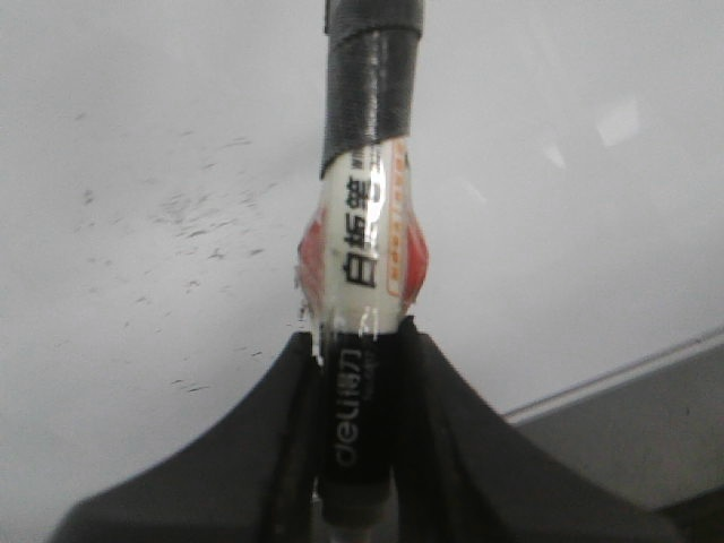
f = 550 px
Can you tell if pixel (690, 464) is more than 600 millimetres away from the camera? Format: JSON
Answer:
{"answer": true}
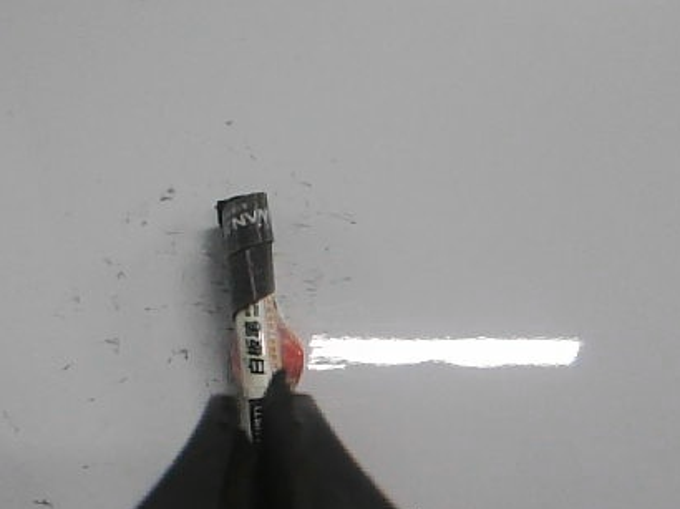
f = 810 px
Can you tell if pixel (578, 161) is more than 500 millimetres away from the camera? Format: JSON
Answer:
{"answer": false}
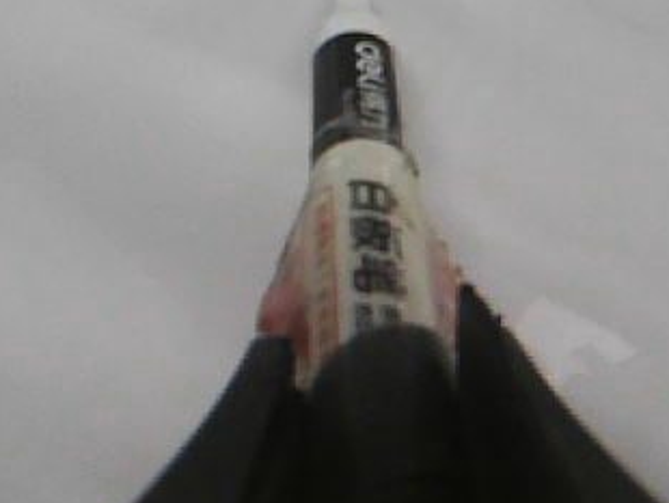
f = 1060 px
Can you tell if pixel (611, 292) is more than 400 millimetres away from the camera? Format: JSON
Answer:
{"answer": false}
